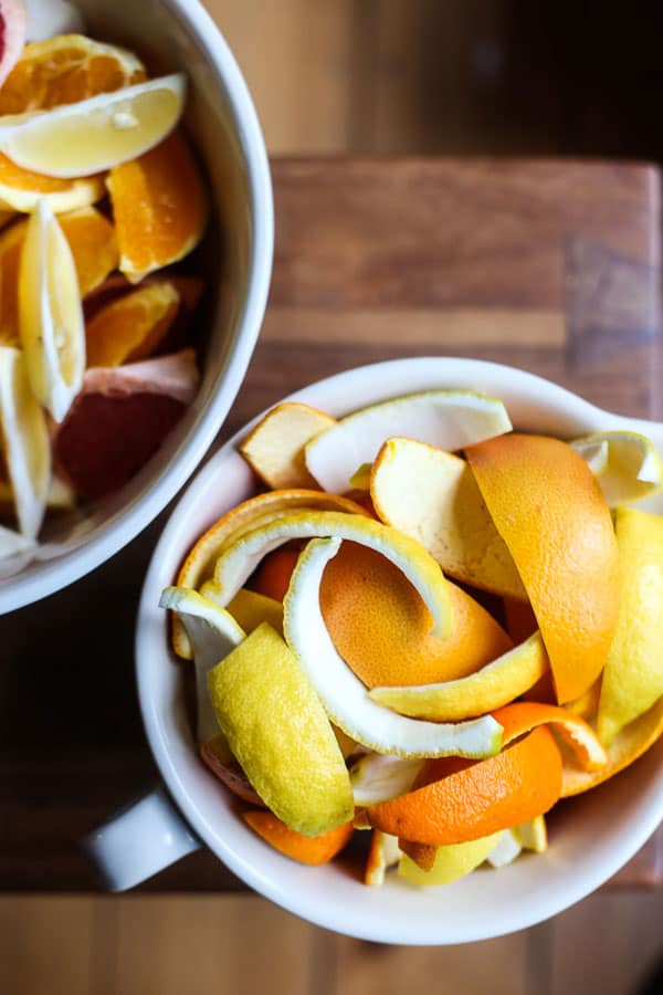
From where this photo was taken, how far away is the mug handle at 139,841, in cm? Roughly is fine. 63
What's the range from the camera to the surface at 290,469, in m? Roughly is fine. 0.66
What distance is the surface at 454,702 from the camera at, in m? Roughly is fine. 0.61
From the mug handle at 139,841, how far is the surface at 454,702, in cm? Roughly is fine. 14
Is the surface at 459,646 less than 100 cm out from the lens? yes
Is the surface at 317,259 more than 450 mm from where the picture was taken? yes
